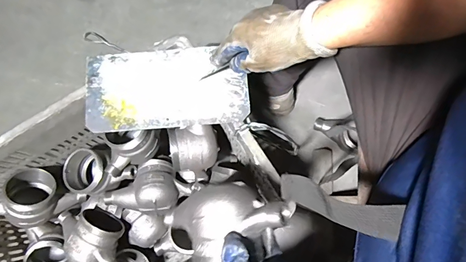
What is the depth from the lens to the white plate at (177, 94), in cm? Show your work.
Edges: (86, 92), (247, 85)
True size parallel to the image plane ≈ 23.7 cm
Apparent size = sqrt((247 - 86)^2 + (92 - 85)^2) = 161 px
Focal length ≈ 350 px
Distance = focal length * true size / apparent size = 350 * 23.7 / 161 = 51.5 cm
